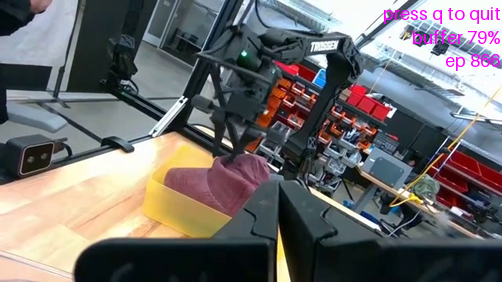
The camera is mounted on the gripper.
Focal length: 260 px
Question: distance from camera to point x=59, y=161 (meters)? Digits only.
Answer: 0.40

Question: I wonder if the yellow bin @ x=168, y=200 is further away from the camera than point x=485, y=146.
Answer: No

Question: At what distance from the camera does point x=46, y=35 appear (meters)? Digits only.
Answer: 1.80

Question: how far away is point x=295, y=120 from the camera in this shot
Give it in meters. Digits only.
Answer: 2.18

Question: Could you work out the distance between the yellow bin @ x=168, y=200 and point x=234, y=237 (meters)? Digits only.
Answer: 0.34

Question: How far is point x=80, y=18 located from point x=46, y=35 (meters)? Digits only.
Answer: 0.28

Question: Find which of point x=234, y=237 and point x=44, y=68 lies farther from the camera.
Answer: point x=44, y=68

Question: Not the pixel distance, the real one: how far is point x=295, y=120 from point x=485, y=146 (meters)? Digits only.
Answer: 3.09

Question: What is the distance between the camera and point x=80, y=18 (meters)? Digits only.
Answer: 1.95

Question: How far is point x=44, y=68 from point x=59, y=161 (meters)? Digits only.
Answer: 2.05

